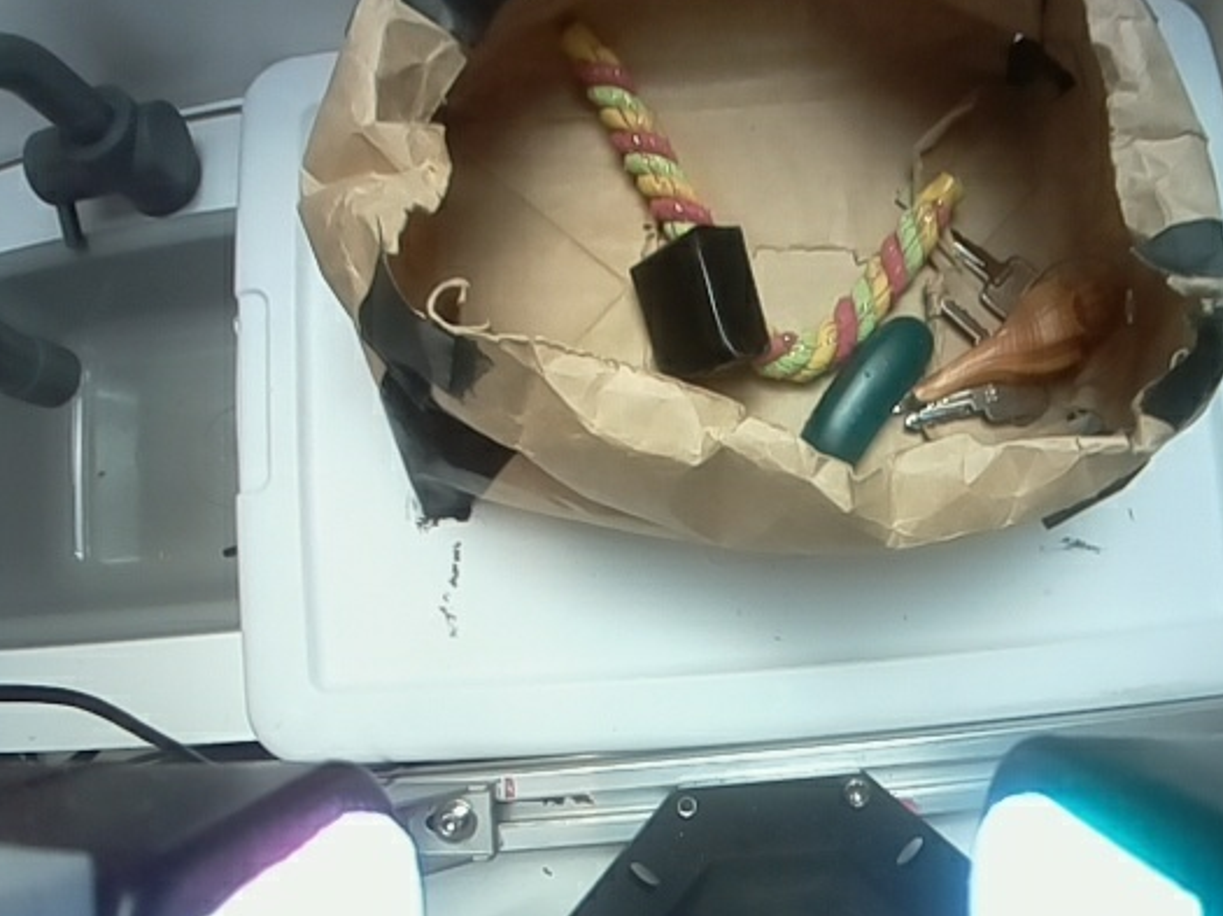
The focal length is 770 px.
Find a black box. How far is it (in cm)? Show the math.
Position in the image: (702, 294)
Opposite edges: (681, 236), (718, 371)
Apparent size = √((718 − 681)² + (371 − 236)²) = 140 px
Actual size ≈ 4.7 cm
Distance from the camera = focal length × actual size / apparent size = 770 × 4.7 / 140 = 25.9 cm
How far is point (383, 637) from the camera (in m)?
0.291
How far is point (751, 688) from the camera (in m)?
0.291
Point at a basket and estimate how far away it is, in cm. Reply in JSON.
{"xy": [665, 458], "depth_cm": 18.8}
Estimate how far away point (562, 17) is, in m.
0.281
